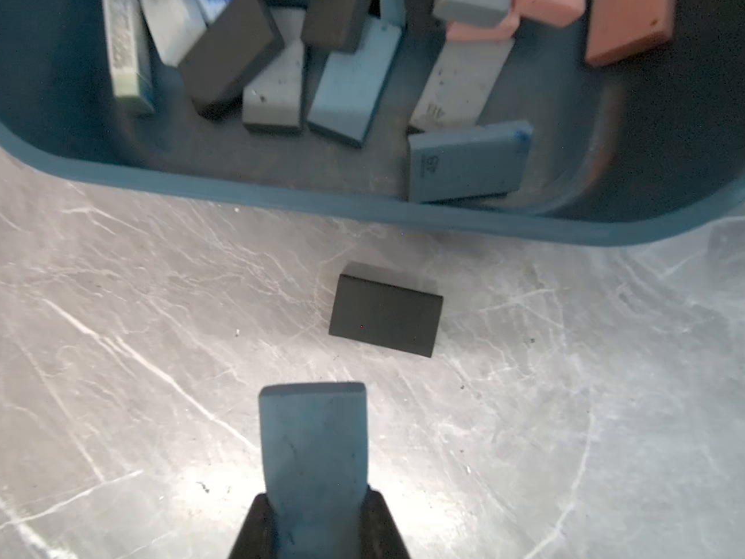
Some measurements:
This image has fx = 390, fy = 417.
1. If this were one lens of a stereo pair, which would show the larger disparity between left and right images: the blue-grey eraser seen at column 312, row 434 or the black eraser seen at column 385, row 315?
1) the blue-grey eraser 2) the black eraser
1
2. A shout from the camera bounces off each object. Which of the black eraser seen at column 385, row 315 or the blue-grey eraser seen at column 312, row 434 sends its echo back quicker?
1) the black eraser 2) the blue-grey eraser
2
